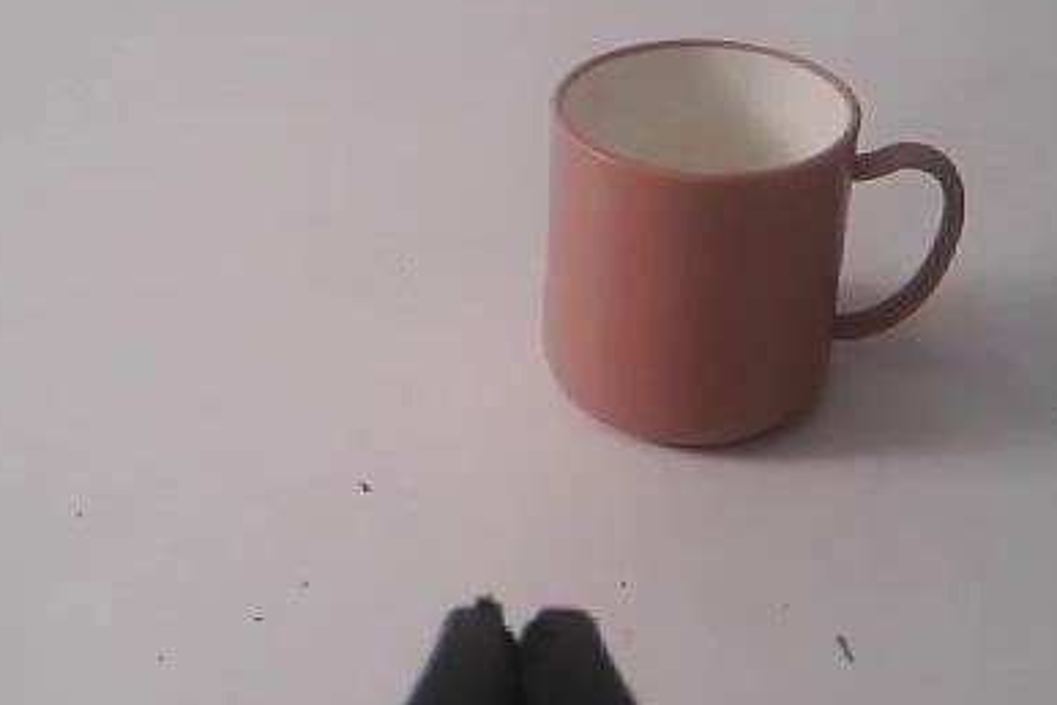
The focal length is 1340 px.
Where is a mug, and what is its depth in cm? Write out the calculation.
Location: (678, 299)
Endpoints: (550, 236), (953, 253)
Apparent span = √((953 − 550)² + (253 − 236)²) = 403 px
Real span ≈ 11.3 cm
Distance from the camera = focal length × real span ÷ apparent span = 1340 × 11.3 ÷ 403 = 37.6 cm
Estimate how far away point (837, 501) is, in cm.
36.2
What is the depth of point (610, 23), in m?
0.621
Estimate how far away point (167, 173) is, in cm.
51.2
